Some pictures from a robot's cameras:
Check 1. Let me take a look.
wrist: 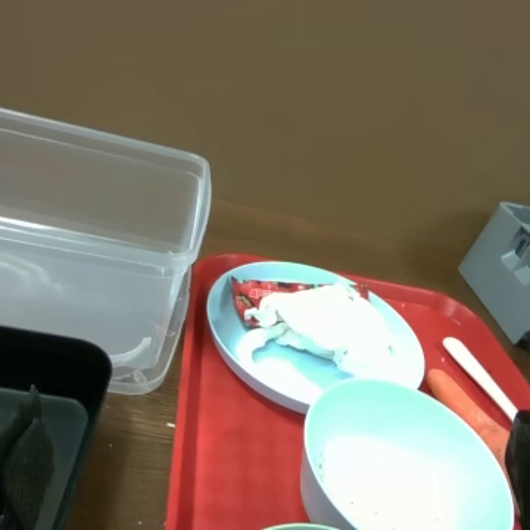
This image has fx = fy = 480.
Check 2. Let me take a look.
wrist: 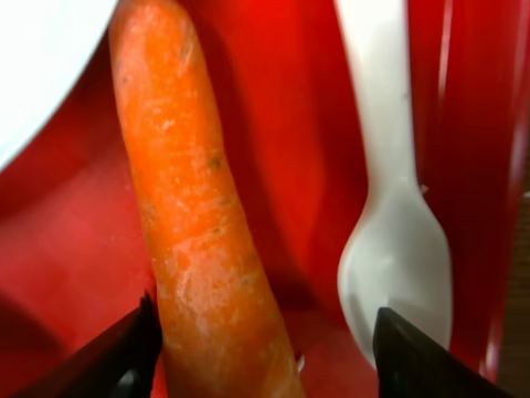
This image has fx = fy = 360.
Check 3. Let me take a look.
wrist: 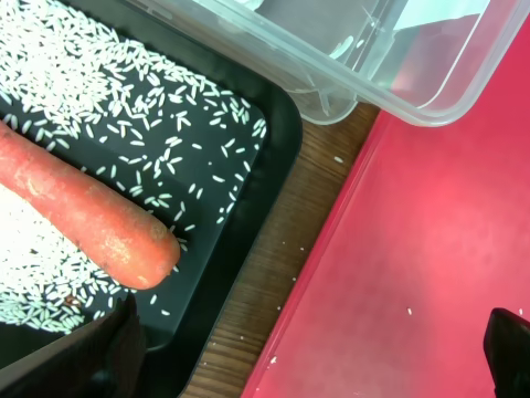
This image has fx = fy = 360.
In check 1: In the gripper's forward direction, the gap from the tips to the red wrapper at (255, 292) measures 0.30 m.
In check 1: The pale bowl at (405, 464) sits 0.23 m from the gripper's fingertips.
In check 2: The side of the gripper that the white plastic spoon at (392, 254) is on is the right.
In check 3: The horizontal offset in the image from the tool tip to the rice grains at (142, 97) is 0.09 m left.
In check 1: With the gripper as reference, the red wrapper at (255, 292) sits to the left.
